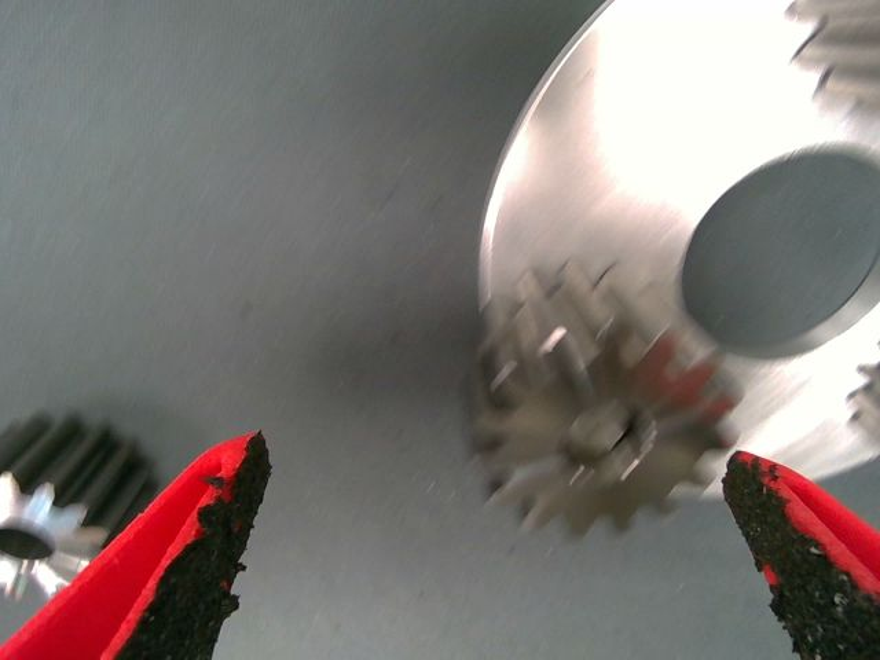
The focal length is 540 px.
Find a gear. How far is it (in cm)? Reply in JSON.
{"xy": [600, 411], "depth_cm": 9.7}
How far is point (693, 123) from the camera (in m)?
0.11
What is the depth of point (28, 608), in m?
0.17
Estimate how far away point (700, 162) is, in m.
0.11
